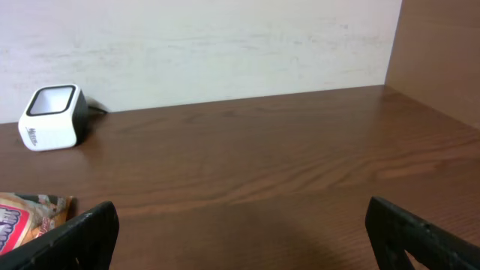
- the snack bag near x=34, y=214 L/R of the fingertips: left
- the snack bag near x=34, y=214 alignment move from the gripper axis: left 22.1 cm, then down 11.6 cm
